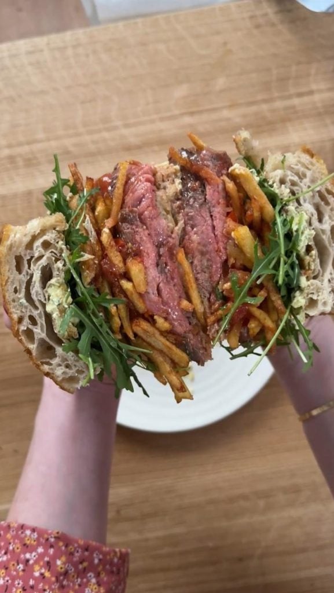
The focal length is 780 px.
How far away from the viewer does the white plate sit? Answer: 97.4 centimeters.
